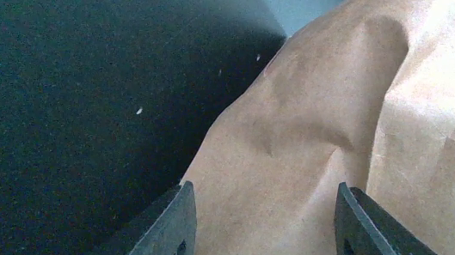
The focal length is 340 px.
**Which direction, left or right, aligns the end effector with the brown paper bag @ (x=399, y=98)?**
Right.

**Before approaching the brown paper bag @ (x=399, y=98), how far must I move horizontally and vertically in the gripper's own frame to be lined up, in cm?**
3.8 centimetres to the right and 2.6 centimetres up.

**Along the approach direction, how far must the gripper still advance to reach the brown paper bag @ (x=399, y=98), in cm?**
1.5 centimetres.

